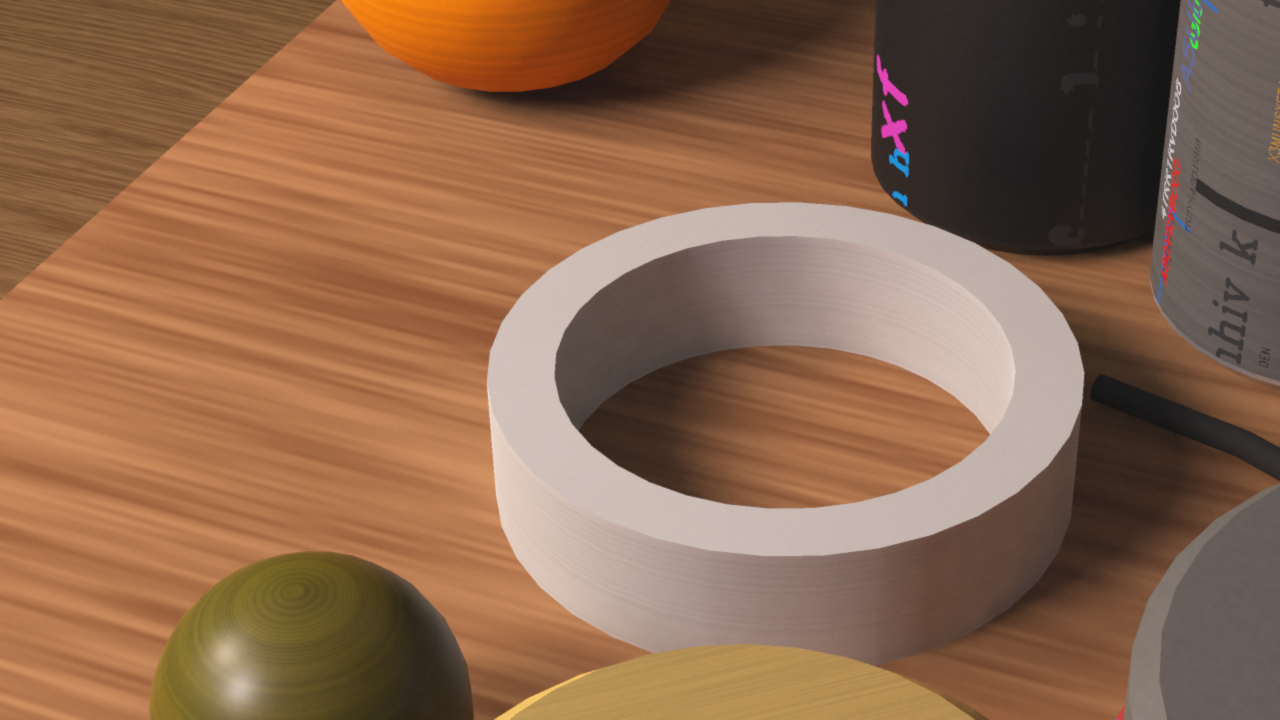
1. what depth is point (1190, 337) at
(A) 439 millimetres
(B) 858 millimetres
(A) 439 millimetres
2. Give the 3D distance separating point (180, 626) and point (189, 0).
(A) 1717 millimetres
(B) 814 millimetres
(A) 1717 millimetres
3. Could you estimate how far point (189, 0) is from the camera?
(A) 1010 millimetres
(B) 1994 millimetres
(B) 1994 millimetres
